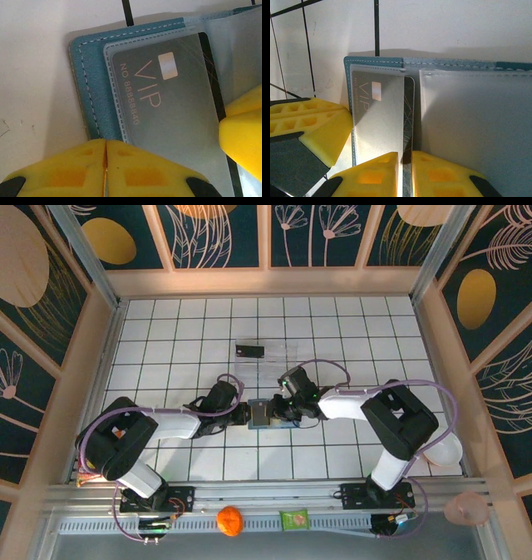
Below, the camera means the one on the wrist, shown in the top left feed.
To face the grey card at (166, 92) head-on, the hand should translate 0.03 metres right and 0.01 metres up.
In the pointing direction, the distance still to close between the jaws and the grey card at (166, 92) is 0.02 metres.
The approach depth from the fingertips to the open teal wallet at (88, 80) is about 0.01 metres.
